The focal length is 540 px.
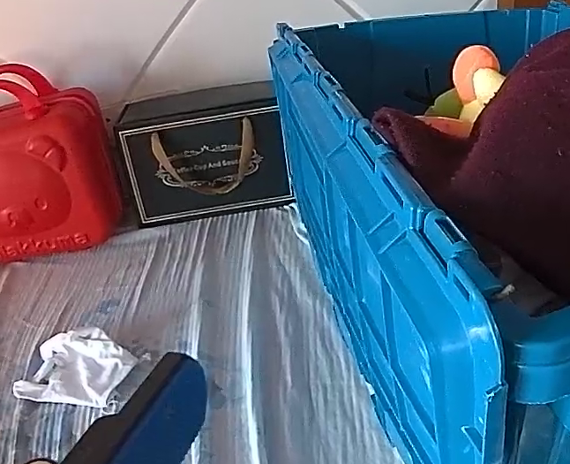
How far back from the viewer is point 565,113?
21.7cm

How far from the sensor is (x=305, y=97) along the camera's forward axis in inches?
14.88

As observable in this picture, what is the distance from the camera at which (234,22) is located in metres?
0.716

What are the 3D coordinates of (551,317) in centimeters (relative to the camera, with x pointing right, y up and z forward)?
(8.0, -2.8, 15.0)

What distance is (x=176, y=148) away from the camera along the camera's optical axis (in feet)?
2.171

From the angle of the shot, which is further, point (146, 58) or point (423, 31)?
point (146, 58)

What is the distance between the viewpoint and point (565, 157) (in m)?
0.216

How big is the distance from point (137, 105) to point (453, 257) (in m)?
0.632

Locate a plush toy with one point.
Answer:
[474,87]

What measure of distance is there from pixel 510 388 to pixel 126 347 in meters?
0.462

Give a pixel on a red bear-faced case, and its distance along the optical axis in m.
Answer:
(24, 180), 0.597 m

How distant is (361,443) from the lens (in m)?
0.417

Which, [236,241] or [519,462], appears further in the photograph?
[236,241]

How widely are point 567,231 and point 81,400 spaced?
0.451 metres

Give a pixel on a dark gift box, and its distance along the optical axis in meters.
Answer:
(205, 159), 0.670 meters

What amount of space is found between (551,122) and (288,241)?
1.508ft

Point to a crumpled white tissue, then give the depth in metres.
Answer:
(77, 366), 0.505 metres

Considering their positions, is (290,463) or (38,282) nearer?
(290,463)

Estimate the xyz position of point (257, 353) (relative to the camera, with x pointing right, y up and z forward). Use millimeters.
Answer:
(-30, -116, 516)

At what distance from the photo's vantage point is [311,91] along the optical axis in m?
0.372

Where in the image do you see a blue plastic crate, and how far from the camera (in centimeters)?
(425, 312), 17.5 centimeters

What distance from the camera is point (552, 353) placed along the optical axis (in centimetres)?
14.2
